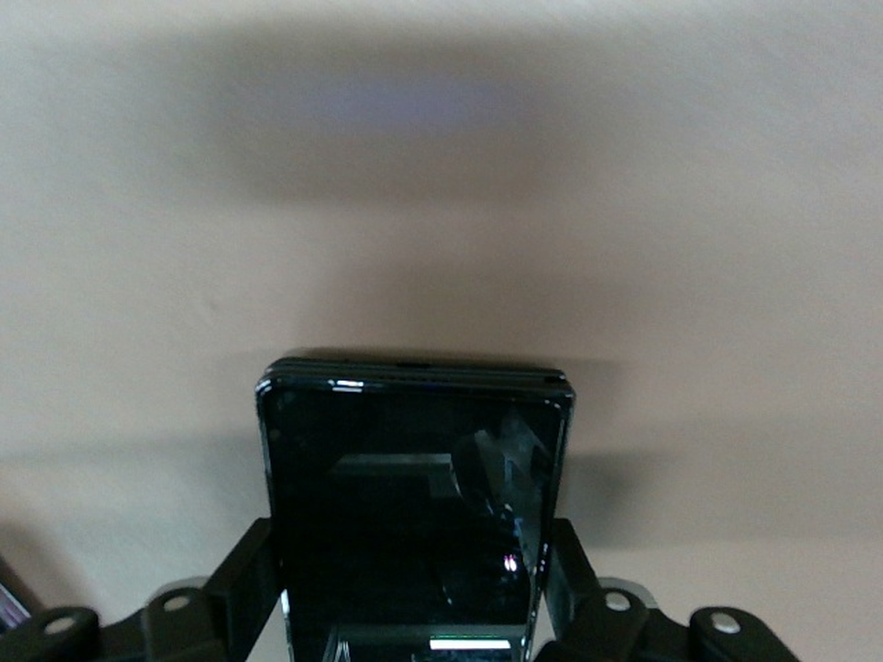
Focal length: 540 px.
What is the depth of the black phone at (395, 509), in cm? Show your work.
True size ≈ 7.1 cm
Endpoints: (272, 509), (553, 509)
Apparent size = 553 - 272 = 281 px
Distance = focal length * true size / apparent size = 540 * 7.1 / 281 = 13.6 cm
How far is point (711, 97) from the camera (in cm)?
10.2
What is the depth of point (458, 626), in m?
0.15
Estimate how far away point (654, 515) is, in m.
0.16
